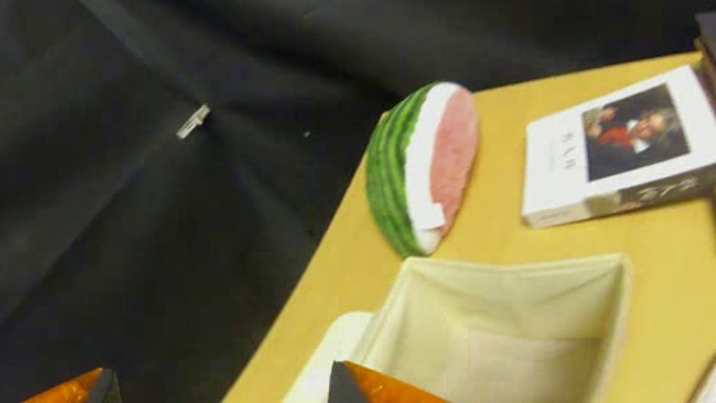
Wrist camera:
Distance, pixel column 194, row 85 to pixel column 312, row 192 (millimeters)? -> 438 mm
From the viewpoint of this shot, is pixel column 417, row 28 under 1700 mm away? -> Yes
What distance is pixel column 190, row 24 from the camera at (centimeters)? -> 90.4 cm
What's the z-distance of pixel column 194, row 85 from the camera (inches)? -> 38.4 in
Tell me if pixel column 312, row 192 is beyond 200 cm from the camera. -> No
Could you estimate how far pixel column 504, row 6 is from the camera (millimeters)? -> 701 mm
